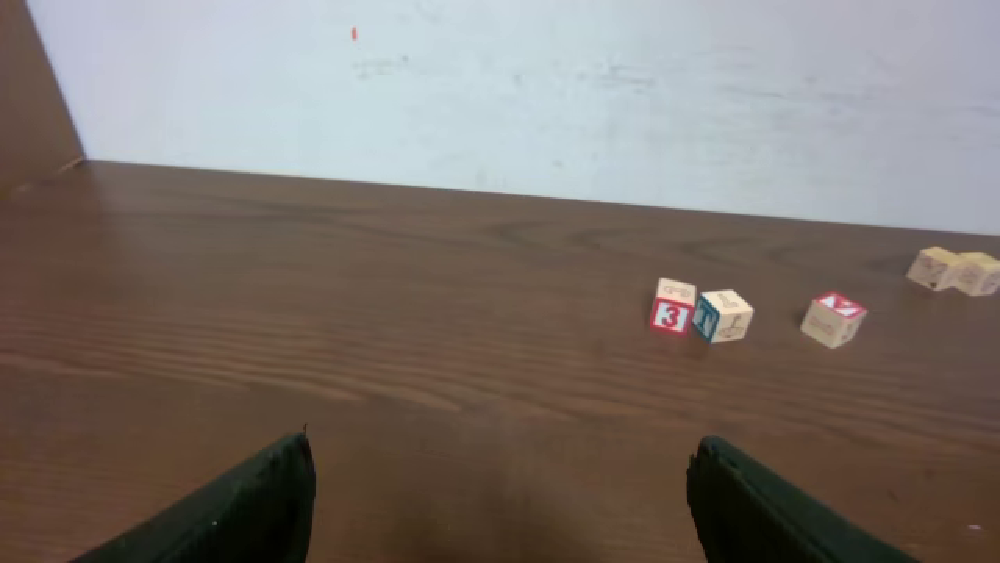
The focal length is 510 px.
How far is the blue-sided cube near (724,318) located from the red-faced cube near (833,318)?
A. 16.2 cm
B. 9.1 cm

B.

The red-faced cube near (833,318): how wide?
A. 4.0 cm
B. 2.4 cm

A.

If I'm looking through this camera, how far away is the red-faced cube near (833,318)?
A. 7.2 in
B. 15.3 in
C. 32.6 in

B.

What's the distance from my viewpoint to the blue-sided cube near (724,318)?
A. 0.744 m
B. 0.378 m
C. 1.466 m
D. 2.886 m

B.

